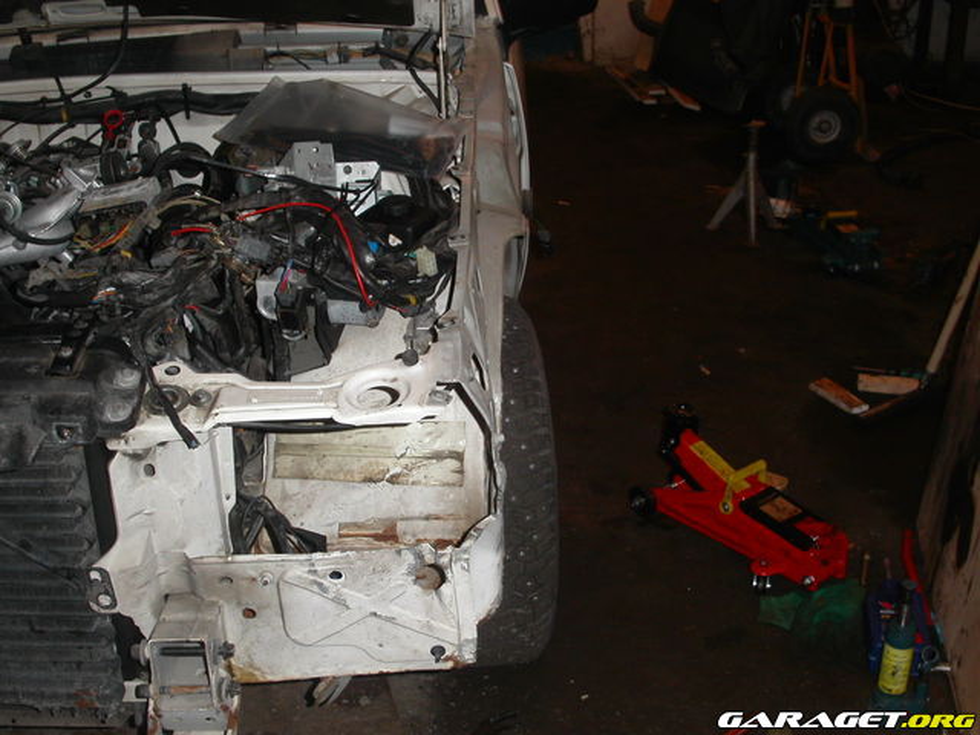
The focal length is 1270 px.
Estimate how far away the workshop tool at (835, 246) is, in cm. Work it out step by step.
Edges: (808, 207), (871, 275)
True size across the line of sight ≈ 27.2 cm
Apparent size = √((871 − 808)² + (275 − 207)²) = 93 px
Depth = focal length × true size ÷ apparent size = 1270 × 27.2 ÷ 93 = 371.4 cm
